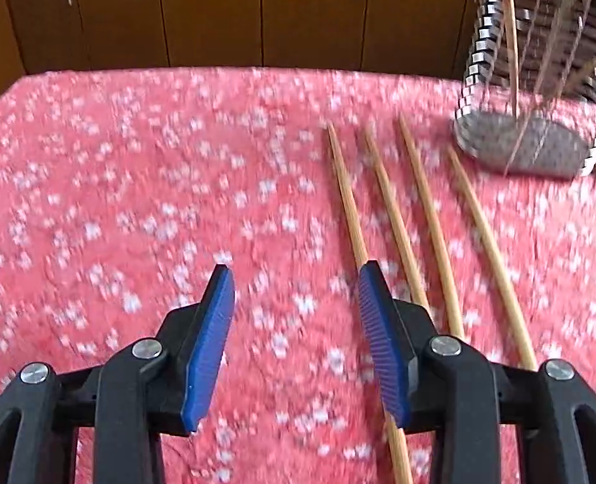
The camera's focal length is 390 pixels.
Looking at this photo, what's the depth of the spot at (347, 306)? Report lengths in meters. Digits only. 0.202
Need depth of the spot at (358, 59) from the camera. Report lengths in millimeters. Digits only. 1338
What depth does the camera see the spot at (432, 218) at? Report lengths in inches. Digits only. 9.3
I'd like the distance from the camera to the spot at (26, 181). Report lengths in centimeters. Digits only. 25.4
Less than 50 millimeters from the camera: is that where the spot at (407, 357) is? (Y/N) N.
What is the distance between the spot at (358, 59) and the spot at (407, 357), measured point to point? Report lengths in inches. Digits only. 57.3
